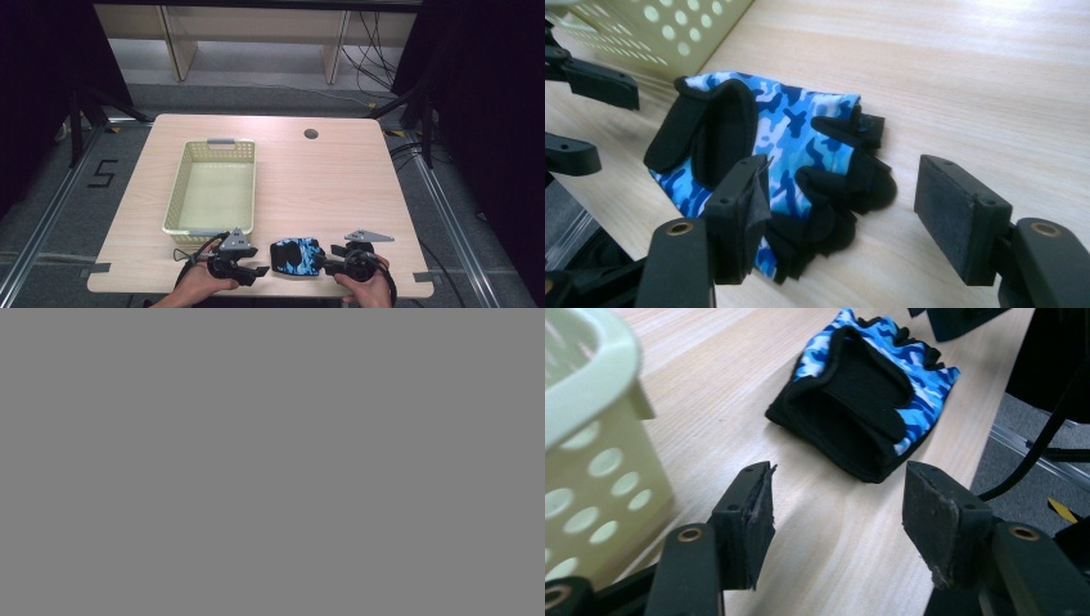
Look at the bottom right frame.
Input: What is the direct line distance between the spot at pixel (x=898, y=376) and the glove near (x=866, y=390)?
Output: It's about 3cm.
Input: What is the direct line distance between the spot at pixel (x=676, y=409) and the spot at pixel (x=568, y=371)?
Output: It's about 6cm.
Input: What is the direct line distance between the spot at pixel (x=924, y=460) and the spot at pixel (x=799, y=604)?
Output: It's about 11cm.
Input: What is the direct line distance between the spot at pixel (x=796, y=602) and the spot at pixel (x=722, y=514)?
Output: It's about 7cm.
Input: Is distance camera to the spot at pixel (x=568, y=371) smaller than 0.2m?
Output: Yes
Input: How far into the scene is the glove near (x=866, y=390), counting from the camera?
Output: Roughly 15cm.
